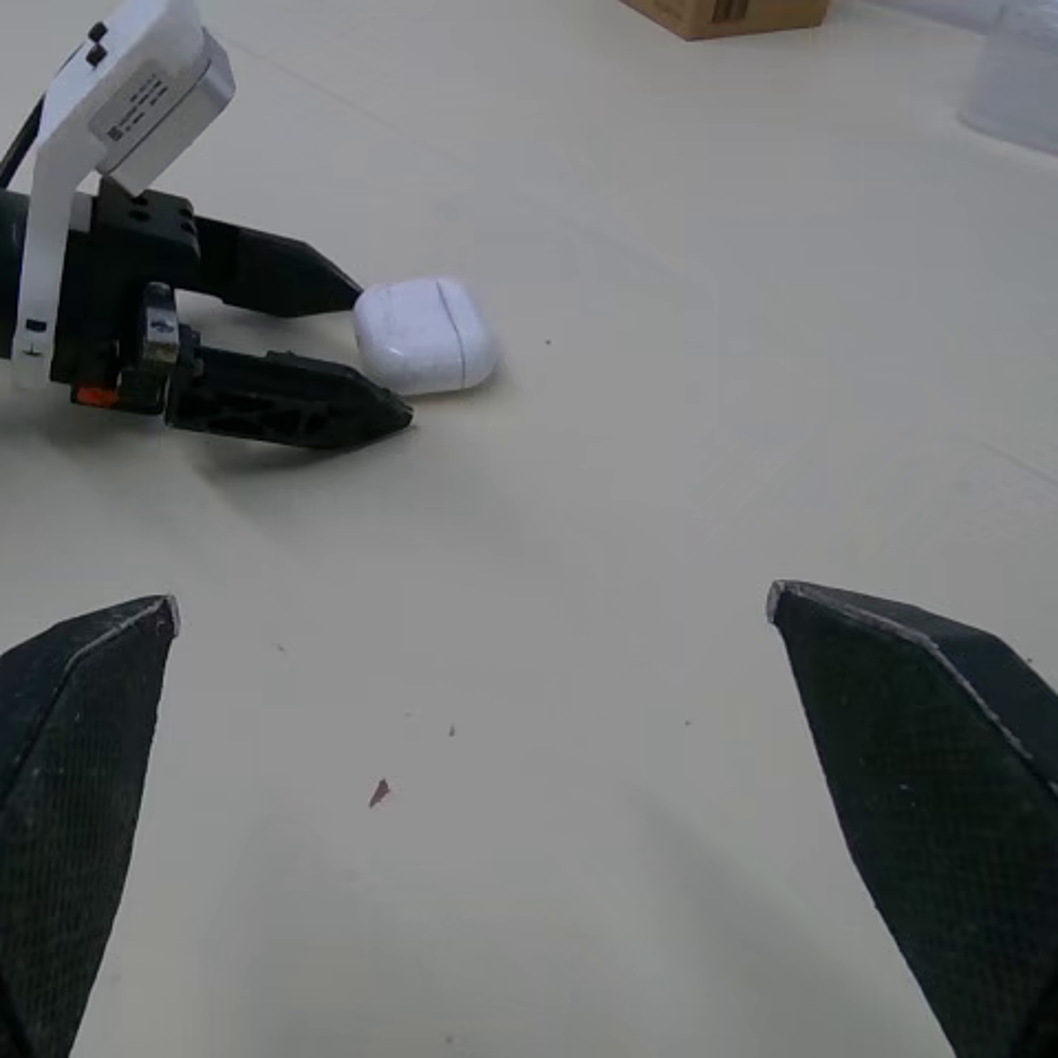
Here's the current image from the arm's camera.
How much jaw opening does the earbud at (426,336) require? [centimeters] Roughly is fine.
4 cm
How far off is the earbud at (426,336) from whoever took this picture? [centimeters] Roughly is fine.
29 cm
